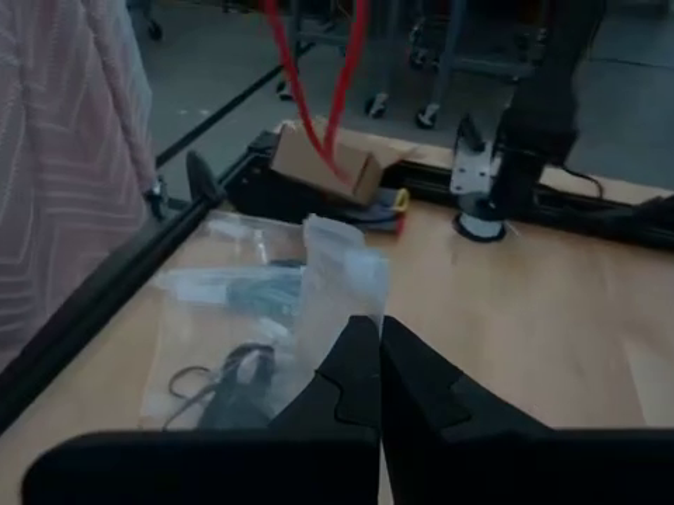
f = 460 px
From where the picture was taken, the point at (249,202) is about 57.9 cm away.
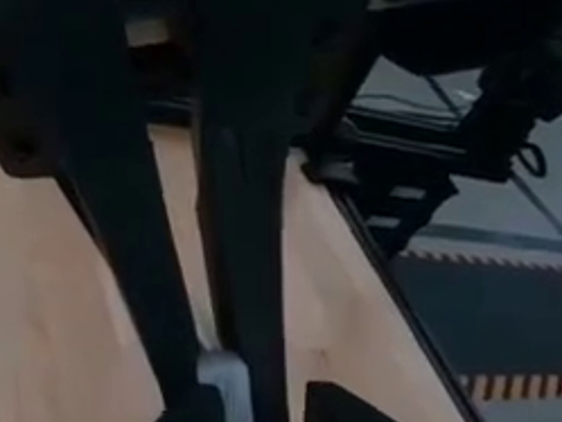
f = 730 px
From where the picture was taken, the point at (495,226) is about 250.2 cm away.
